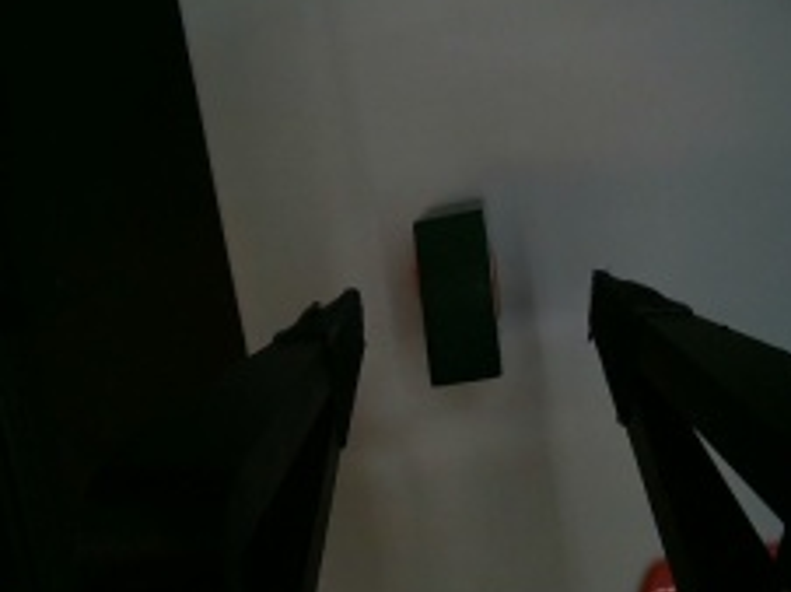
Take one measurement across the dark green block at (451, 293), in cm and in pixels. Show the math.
Real size ≈ 2.2 cm
Opposite edges: (423, 297), (496, 288)
Size in pixels = √((496 − 423)² + (297 − 288)²) = 74 px
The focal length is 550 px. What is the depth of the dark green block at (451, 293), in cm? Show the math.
Distance from the camera = focal length × real size / size in pixels = 550 × 2.2 / 74 = 16.4 cm
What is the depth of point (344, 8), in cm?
17.7
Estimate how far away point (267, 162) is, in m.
0.184
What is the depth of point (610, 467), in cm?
18.8
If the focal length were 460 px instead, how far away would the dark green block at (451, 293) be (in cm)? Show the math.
Distance from the camera = focal length × real size / size in pixels = 460 × 2.2 / 74 = 13.7 cm
